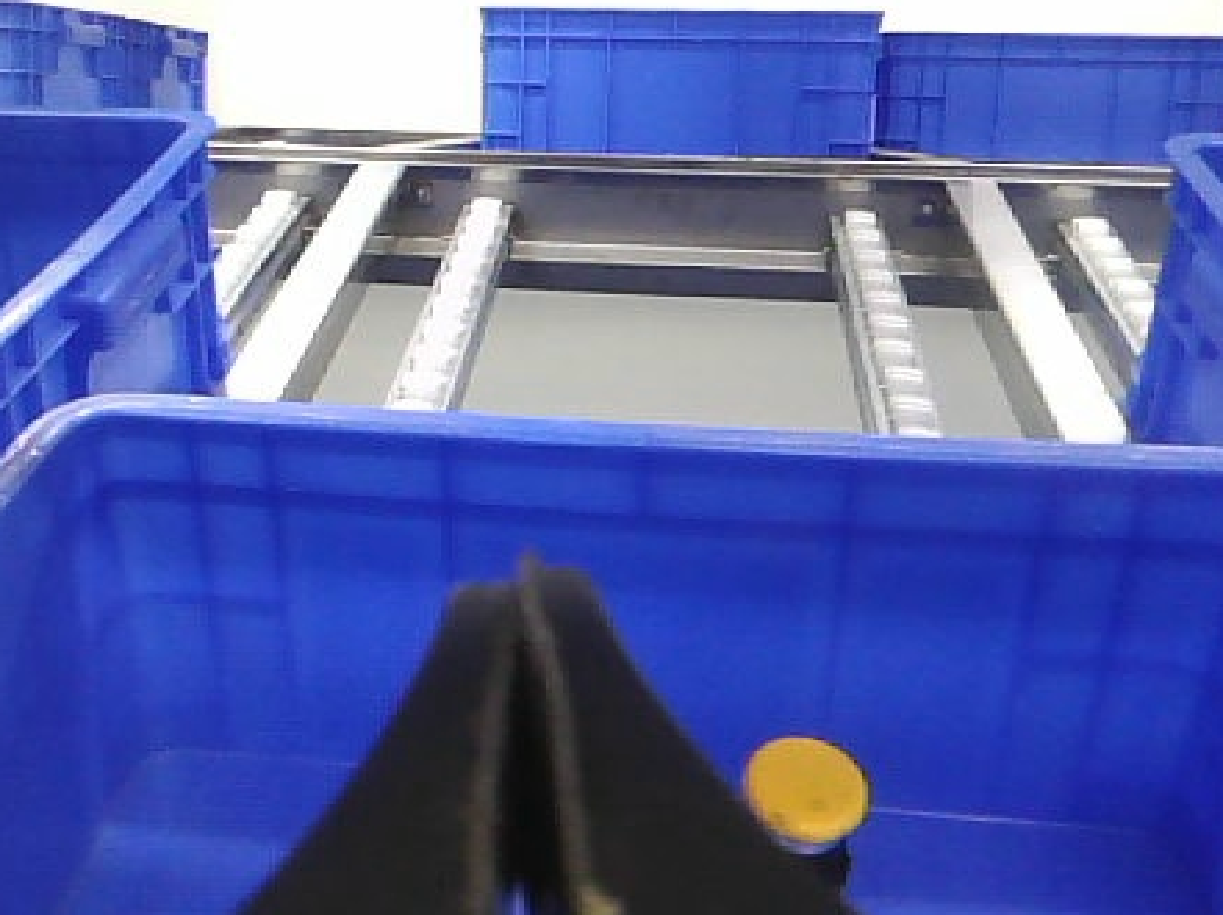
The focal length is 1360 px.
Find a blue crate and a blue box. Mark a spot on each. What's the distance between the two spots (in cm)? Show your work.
Blue crate: at (578, 81), depth: about 147.9 cm
Blue box: at (974, 95), depth: about 176.2 cm
Offset across the image: about 52.7 cm
Depth offset = 176.2 - 147.9 = 28.3 cm
Straight-line distance = sqrt(offset across the image^2 + depth offset^2) = sqrt(52.7^2 + 28.3^2) = 59.8 cm
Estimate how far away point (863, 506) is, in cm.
46.6
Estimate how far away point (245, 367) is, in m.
0.823
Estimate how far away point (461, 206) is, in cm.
115.5
